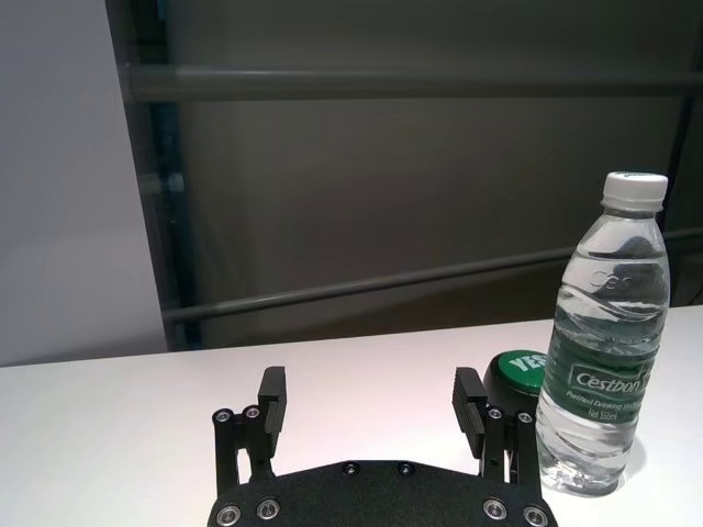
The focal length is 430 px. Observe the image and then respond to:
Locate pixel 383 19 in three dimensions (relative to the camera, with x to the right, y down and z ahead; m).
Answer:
(0.051, -0.346, 0.607)

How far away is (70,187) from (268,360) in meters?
0.268

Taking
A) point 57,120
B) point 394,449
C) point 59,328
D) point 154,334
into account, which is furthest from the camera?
point 154,334

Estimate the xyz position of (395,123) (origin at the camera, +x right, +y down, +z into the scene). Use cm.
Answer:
(7.6, -22.0, 67.9)

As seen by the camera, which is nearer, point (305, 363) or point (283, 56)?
point (305, 363)

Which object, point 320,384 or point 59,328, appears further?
point 59,328

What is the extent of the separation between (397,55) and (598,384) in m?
0.538

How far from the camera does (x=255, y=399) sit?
40.6 centimetres

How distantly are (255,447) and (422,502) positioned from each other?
0.198 feet

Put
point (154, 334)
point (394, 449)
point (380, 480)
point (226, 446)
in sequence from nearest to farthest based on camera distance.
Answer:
point (380, 480), point (226, 446), point (394, 449), point (154, 334)

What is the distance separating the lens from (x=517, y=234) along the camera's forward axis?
84.8 cm

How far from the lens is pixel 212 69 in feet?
1.616

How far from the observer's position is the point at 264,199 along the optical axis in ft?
2.114

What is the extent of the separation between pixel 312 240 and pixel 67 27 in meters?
0.409

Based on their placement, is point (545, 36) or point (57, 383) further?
point (545, 36)

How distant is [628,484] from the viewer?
0.298m

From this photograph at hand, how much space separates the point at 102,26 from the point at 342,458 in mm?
445

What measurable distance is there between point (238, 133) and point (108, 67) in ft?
0.644

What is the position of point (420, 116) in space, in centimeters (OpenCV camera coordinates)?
(11.6, -23.5, 69.1)

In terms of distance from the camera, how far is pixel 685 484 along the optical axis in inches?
11.65

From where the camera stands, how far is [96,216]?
448mm

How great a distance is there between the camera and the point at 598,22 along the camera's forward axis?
2.410 feet

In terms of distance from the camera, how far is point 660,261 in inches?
8.97
